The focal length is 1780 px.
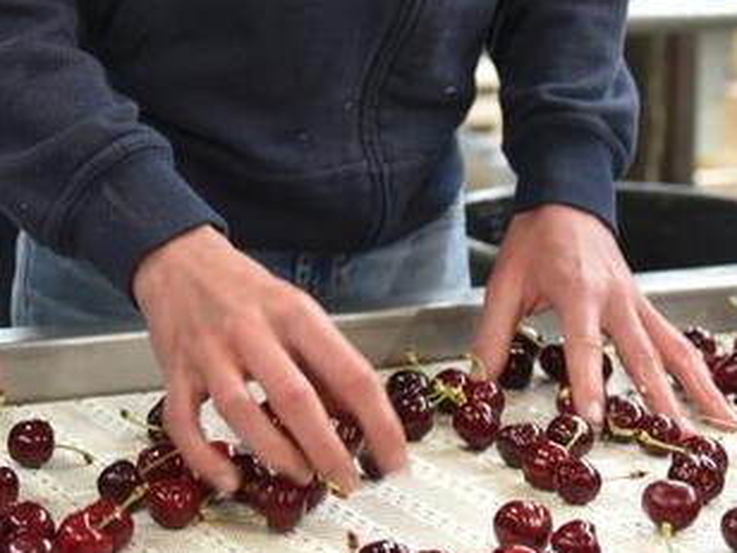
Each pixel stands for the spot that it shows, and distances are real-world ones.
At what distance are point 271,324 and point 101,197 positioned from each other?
0.18m

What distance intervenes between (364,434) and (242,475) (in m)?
0.13

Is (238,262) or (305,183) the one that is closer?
(238,262)

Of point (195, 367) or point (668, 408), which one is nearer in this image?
point (195, 367)

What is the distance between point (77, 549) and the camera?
3.99 feet

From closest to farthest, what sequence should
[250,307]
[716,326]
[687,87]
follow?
[250,307]
[716,326]
[687,87]

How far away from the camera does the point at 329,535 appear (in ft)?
4.28

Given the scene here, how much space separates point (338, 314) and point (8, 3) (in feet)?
1.52

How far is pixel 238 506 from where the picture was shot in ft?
4.38

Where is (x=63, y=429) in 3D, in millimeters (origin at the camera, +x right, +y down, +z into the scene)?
(-257, 129, 1481)

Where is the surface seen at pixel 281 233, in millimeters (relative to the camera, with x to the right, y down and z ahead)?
(-83, -41, 1679)

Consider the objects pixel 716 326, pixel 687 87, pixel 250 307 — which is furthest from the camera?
pixel 687 87

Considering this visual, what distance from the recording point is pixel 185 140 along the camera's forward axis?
164 centimetres

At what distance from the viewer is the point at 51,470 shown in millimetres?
1399

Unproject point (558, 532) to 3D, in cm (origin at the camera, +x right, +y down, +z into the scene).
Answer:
(13, 18, 127)

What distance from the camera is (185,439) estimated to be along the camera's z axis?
123cm

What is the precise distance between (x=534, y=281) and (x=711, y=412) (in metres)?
0.20

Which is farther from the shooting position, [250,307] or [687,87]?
[687,87]

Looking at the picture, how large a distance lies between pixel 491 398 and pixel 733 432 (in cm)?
21

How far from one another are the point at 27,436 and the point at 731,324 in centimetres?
80

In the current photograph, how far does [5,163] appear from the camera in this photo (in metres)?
1.34

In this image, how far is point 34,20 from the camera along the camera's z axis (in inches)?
53.9

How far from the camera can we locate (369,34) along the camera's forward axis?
1.61 meters
